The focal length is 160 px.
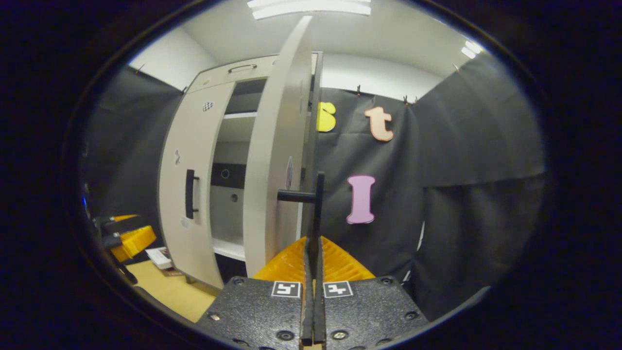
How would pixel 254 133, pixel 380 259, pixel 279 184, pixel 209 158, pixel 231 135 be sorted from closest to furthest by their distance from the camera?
pixel 254 133, pixel 279 184, pixel 209 158, pixel 231 135, pixel 380 259

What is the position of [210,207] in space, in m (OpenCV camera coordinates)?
(-0.527, 0.167, 0.669)

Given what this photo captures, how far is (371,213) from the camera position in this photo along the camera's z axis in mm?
870

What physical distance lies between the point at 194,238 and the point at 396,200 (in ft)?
3.390

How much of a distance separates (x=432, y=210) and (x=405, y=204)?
19.3cm

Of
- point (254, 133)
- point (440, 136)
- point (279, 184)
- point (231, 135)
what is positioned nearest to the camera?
point (254, 133)

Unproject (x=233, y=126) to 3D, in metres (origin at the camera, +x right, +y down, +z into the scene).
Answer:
(-0.260, -0.196, 0.442)

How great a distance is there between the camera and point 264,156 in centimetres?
9.2

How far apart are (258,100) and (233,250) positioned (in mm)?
645

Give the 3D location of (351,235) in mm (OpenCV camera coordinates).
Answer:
(242, 394, 882)

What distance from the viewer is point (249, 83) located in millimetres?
399

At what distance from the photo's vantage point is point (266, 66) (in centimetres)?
37.5

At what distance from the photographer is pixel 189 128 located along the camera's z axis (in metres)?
0.358

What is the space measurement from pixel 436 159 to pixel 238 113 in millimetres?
1148

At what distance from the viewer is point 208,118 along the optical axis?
36.0 cm

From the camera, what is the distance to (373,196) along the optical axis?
87.7 cm

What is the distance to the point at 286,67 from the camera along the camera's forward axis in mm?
97

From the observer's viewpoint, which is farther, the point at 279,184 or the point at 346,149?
the point at 346,149

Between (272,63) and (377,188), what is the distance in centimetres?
89.1

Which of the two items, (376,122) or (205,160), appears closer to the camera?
(205,160)

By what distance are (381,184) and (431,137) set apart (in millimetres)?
505

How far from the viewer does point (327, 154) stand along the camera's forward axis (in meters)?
0.938

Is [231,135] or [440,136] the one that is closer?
[231,135]
